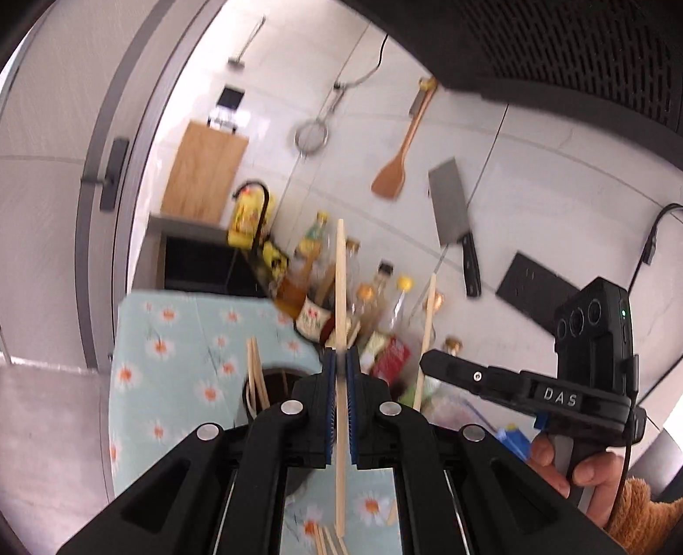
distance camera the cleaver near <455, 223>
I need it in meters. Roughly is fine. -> 0.49
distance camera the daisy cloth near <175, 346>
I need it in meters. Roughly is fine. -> 0.42
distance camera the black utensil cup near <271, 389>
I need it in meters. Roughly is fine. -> 0.27
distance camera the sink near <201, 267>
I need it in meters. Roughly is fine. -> 0.95
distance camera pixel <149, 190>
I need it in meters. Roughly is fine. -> 0.79
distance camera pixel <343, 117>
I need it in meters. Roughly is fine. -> 0.85
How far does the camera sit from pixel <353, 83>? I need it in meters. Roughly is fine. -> 0.84
